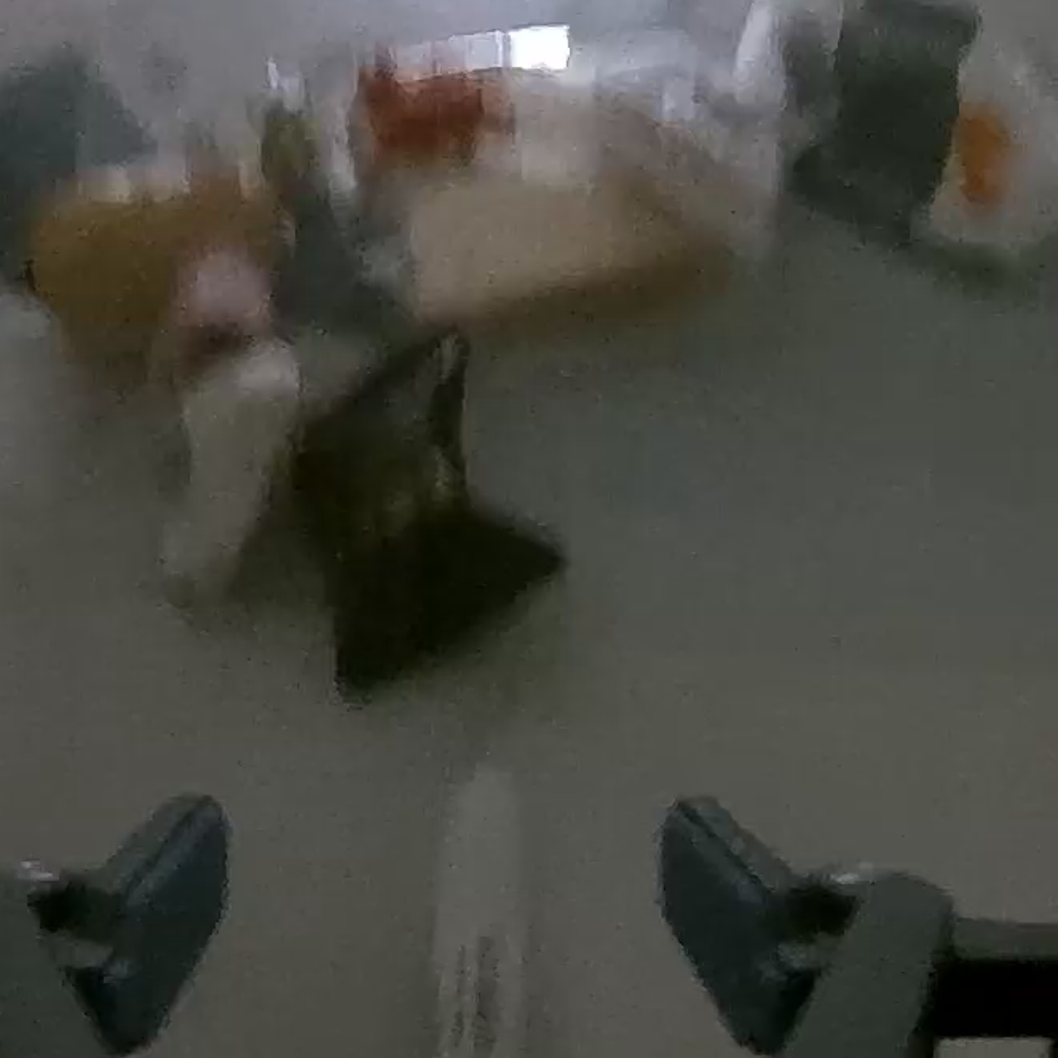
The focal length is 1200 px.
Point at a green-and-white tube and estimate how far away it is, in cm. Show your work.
Position in the image: (479, 980)
Opposite edges: (432, 960), (531, 956)
Apparent span = sqrt((531 - 432)**2 + (960 - 956)**2) = 99 px
Real span ~ 2.0 cm
Distance = focal length * real span / apparent span = 1200 * 2.0 / 99 = 24.2 cm
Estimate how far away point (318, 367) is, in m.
0.326
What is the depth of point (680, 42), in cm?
40.4
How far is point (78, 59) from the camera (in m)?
0.440
